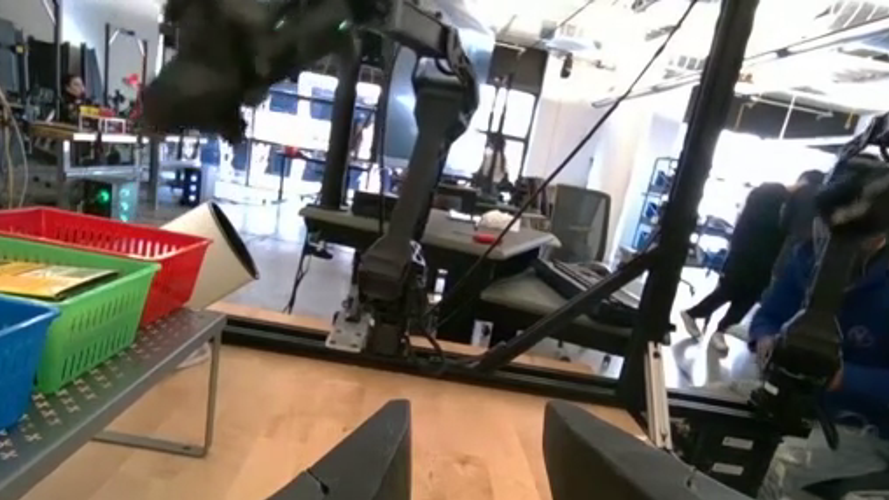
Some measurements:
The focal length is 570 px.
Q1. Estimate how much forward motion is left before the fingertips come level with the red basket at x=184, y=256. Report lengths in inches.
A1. It's 13.2 inches.

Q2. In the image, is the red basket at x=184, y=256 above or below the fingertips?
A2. In the image, the red basket at x=184, y=256 is above the fingertips.

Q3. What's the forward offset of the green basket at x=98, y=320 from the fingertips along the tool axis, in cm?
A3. 21.1 centimeters from the fingertips.

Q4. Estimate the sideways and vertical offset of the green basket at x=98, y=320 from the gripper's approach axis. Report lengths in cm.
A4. You'd move 20.3 centimeters left and 5.7 centimeters down.

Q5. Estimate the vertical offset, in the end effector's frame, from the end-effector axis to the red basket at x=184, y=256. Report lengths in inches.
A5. You'd move 1.9 inches down.

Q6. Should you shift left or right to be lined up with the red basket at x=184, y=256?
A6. Left, that's it.

